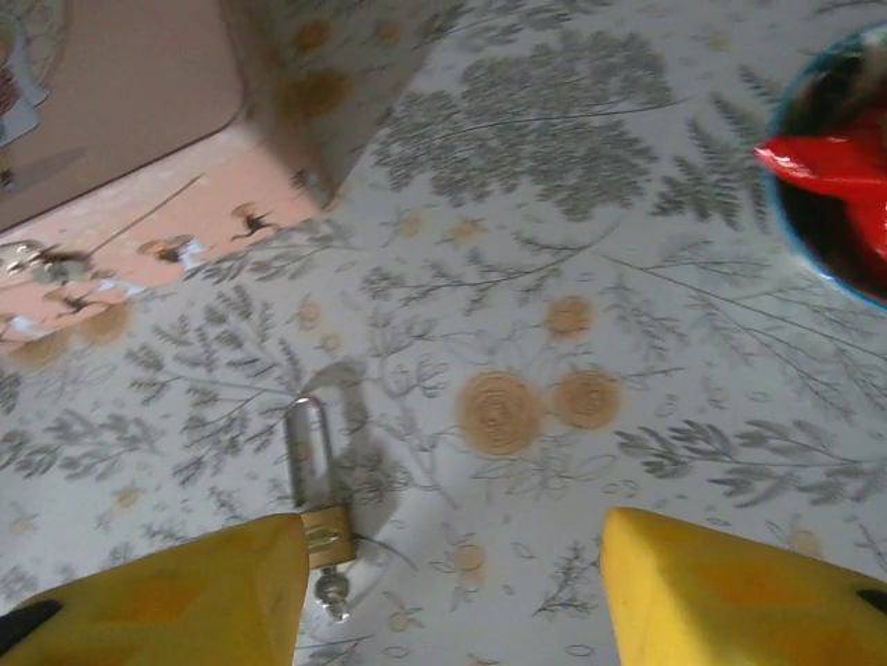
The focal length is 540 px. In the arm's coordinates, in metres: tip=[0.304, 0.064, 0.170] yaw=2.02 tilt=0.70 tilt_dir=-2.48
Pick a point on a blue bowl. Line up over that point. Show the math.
Blue bowl: pixel (801, 222)
Going straight down, the gripper lands at: (510, 494)
Gap right in the picture ≈ 0.114 m
Gap up in the picture ≈ 0.096 m
Picture right, in the arm's axes = (cos(yaw), sin(yaw)) = (cos(2.02), sin(2.02)) = (-0.434, 0.901)
Picture up, in the arm's axes = (-sin(yaw), cos(yaw)) = (-0.901, -0.434)
Move = gap right × picture right + gap up × picture up = 0.114 × (-0.434, 0.901) + 0.096 × (-0.901, -0.434) = (-0.136, 0.061) m
Target = tip + move = (0.304, 0.064) + (-0.136, 0.061) = (0.168, 0.125) m
Distance to move = √((-0.136)² + 0.061²) = 0.149 m
Lined up to begin with (within 0.02 m)? 0.149 ≥ 0.02, so no
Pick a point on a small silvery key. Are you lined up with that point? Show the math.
Small silvery key: pixel (333, 593)
Going straight down, the gripper lands at: (510, 494)
Gap right in the picture ≈ -0.080 m
Gap up in the picture ≈ -0.042 m
Picture right, in the arm's axes = (cos(yaw), sin(yaw)) = (cos(2.02), sin(2.02)) = (-0.434, 0.901)
Picture up, in the arm's axes = (-sin(yaw), cos(yaw)) = (-0.901, -0.434)
Move = gap right × picture right + gap up × picture up = -0.080 × (-0.434, 0.901) + (-0.042) × (-0.901, -0.434) = (0.073, -0.054) m
Target = tip + move = (0.304, 0.064) + (0.073, -0.054) = (0.377, 0.010) m
Distance to move = √(0.073² + (-0.054)²) = 0.091 m
Lined up (within 0.02 m)? 0.091 ≥ 0.02, so no
